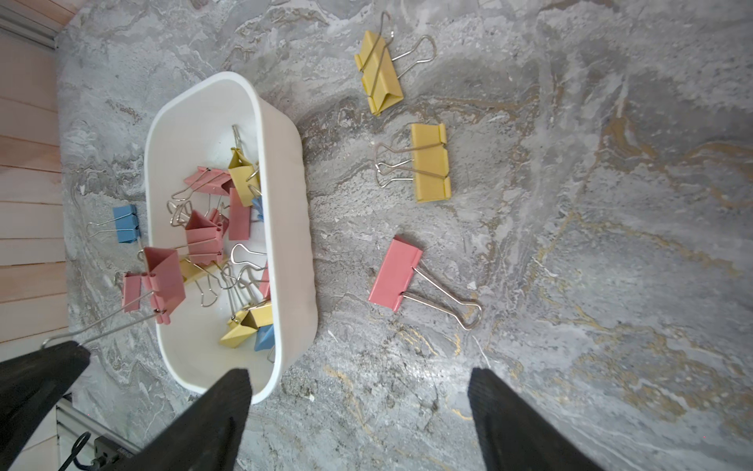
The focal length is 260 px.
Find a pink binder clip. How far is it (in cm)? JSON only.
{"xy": [202, 231], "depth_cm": 25.7}
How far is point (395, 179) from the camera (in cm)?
21.4
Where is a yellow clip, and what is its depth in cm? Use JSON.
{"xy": [241, 167], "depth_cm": 22.8}
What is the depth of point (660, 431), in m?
0.148
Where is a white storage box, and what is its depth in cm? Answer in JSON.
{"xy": [189, 139], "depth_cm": 28.2}
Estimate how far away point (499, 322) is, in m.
0.183
